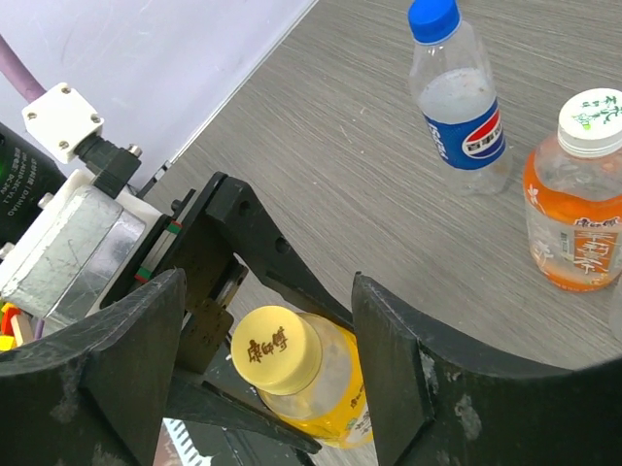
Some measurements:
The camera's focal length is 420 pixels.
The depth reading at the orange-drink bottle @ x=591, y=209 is 10 inches.
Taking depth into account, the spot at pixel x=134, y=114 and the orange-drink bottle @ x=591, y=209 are 27 inches apart.
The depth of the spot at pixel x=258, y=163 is 25 inches.
